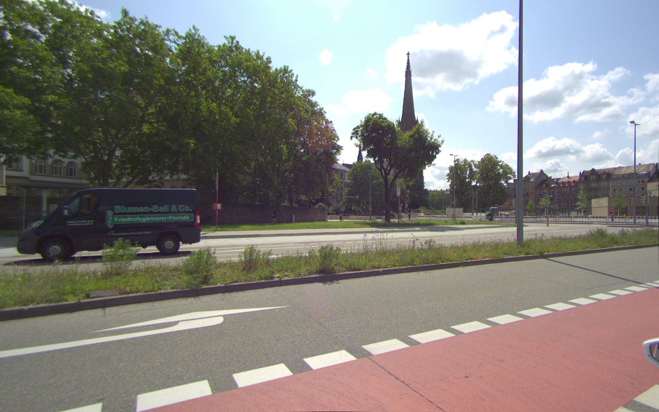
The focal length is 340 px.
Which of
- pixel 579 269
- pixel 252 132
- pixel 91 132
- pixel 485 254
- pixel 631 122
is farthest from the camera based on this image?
pixel 631 122

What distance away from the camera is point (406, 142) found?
33043 mm

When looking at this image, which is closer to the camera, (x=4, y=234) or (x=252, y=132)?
(x=4, y=234)

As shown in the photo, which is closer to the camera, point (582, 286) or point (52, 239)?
point (582, 286)

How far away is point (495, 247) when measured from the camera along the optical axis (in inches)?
416

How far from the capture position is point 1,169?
44590mm

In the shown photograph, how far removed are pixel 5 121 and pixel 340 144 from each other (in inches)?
1327

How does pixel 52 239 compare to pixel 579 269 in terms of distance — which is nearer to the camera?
pixel 579 269

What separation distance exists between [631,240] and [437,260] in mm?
11675

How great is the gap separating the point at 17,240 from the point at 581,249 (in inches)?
891

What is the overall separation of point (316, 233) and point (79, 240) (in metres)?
12.4

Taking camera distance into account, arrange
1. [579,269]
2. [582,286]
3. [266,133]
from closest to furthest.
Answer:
[582,286] < [579,269] < [266,133]

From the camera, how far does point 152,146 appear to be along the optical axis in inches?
1057

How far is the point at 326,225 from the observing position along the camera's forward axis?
25.3 m

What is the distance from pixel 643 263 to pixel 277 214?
3966cm

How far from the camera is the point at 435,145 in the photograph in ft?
109

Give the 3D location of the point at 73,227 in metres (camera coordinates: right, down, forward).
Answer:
(-7.68, 0.56, 10.06)

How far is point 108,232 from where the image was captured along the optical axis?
1049 cm

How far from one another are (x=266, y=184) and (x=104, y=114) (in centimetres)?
1784

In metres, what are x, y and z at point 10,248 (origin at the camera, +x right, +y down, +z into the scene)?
(-12.65, 1.50, 13.30)

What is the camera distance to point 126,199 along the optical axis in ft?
35.4

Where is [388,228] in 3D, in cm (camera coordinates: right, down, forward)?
(411, 143, 2471)

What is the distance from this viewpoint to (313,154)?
143 ft
